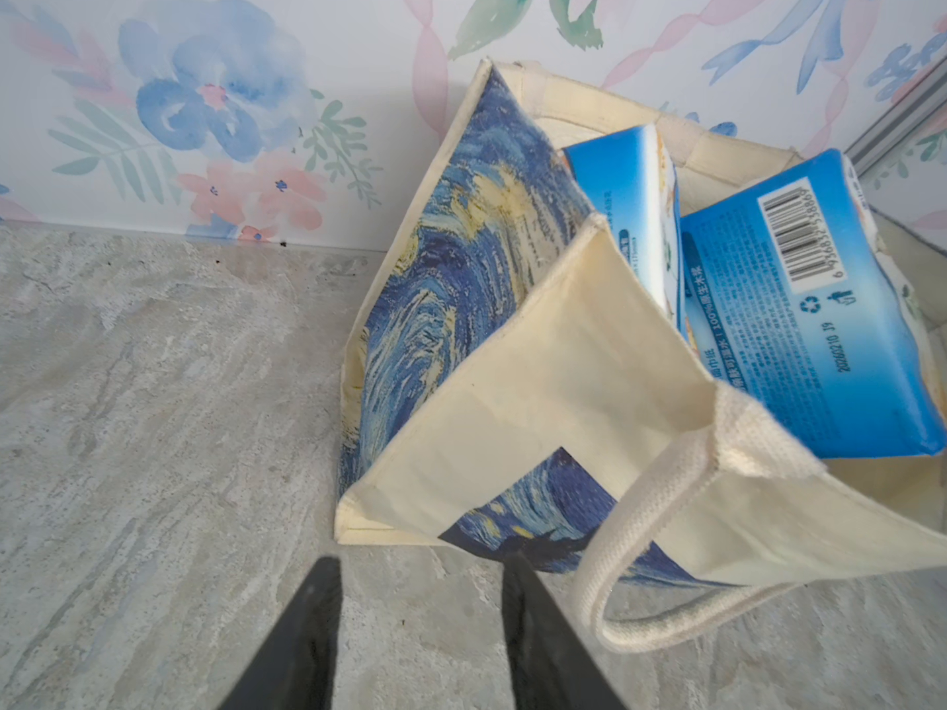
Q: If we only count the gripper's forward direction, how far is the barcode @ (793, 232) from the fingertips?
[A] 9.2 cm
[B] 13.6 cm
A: B
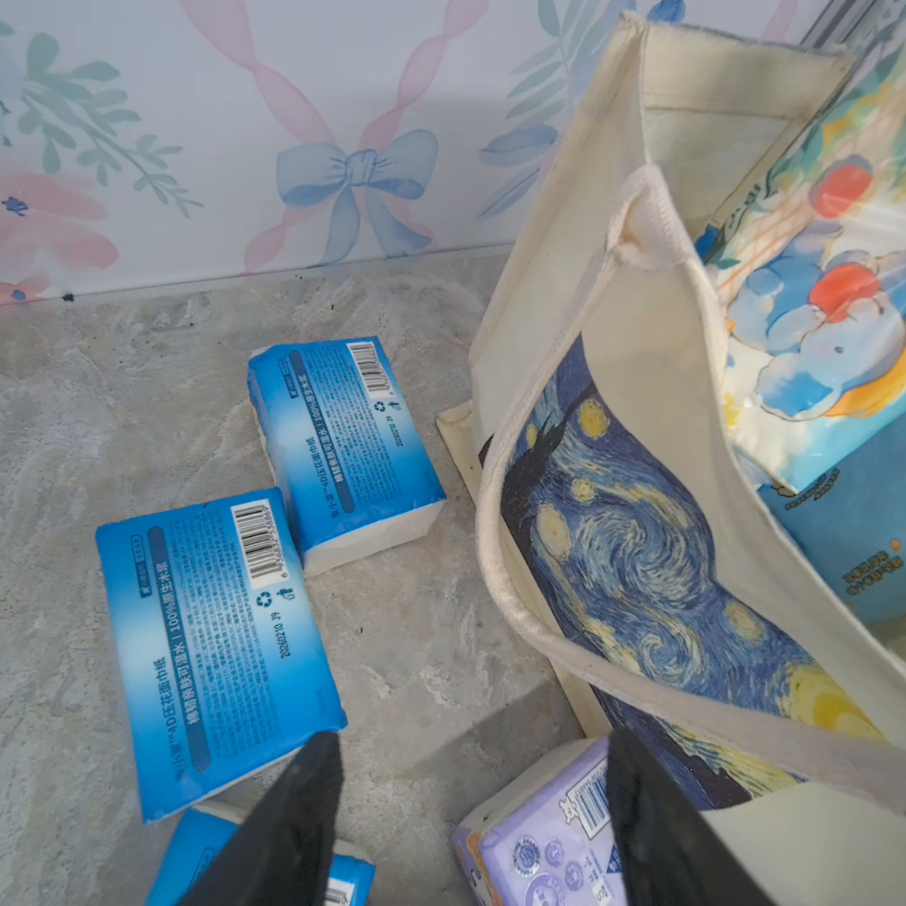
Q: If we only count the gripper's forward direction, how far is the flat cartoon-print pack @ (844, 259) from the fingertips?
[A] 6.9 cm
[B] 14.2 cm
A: B
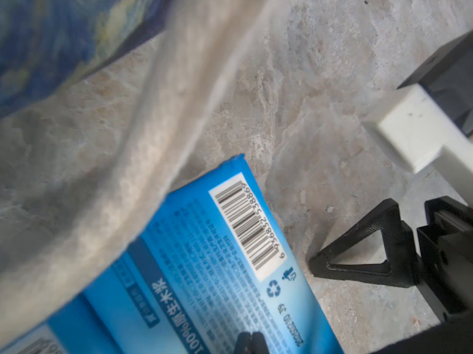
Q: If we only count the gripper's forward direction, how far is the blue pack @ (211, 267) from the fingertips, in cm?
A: 1.9 cm
